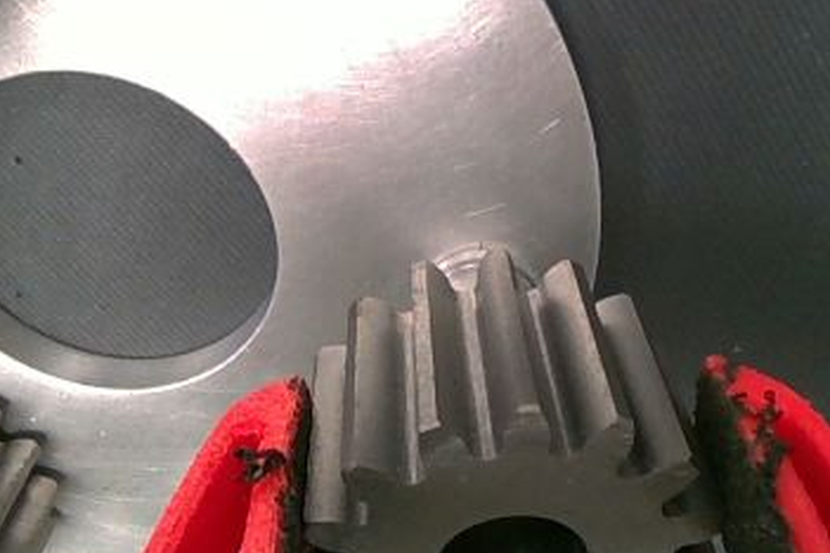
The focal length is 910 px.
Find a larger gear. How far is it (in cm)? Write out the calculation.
Pixel: (507, 497)
Edge pixels: (307, 511), (685, 433)
Span in the image = sqrt((685 - 307)^2 + (511 - 433)^2) = 386 px
True span: about 3.5 cm
Depth = focal length * true span / span in the image = 910 * 3.5 / 386 = 8.3 cm
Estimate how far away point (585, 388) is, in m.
0.084
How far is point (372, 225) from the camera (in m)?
0.122
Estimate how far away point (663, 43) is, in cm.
11.8
